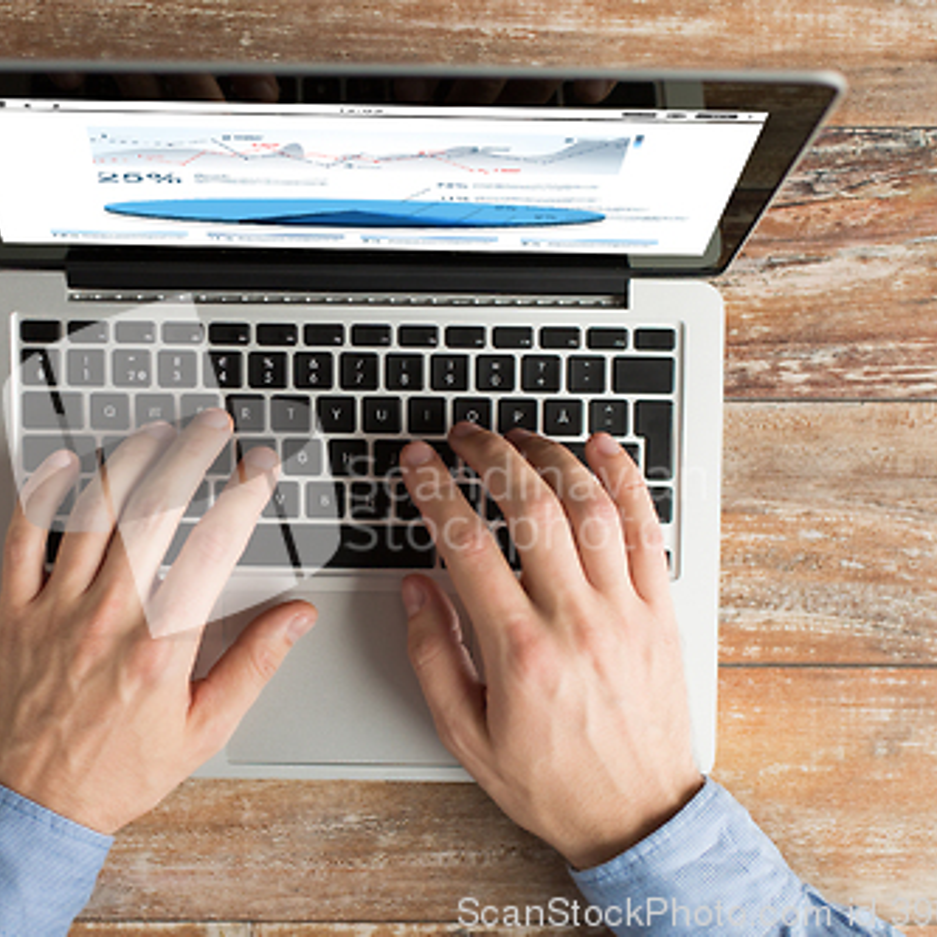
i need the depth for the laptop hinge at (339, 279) Around 42.6 cm.
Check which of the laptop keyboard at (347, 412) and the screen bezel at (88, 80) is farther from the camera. The laptop keyboard.
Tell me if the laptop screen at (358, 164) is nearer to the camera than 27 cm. Nope.
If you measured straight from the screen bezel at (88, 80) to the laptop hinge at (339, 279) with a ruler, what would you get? Around 12.9 cm.
